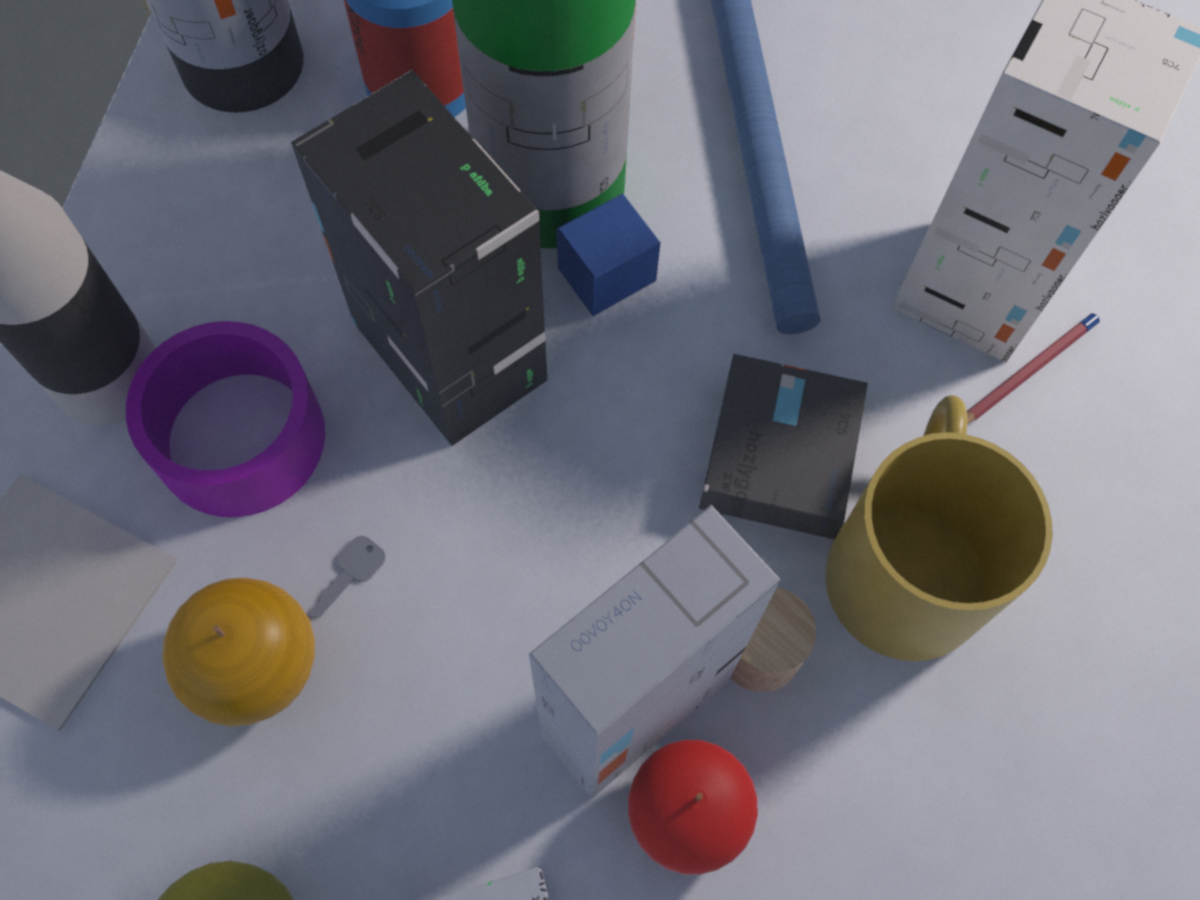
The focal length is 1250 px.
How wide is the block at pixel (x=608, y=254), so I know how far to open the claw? 5.7 centimetres, roughly.
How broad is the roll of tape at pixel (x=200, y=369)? Something like 8.8 centimetres.
